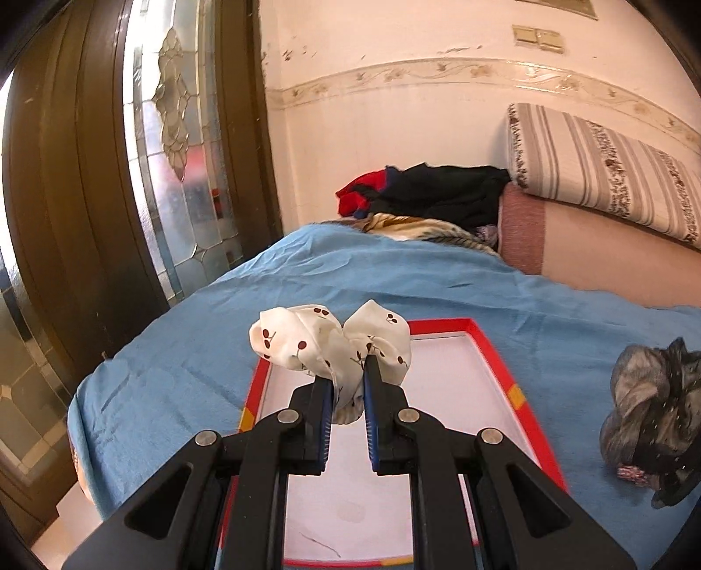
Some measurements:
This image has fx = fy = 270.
> please estimate depth for the spot at <261, 213>
Report lengths in cm.
103.3 cm
> What's the z-distance of the spot at <364, 144> from the camera (cm)?
86.7 cm
> the depth at the spot at <275, 179> (cm)?
102.7 cm
> If you measured from the camera, how much farther would the spot at <337, 230> be than the spot at <230, 376> (cm)?
33.7 cm
> How far back from the lens is the spot at <493, 91> (cm)?
56.5 cm
> Between the spot at <275, 179> and the spot at <337, 230>, what's the distance (cm)?
58.4 cm
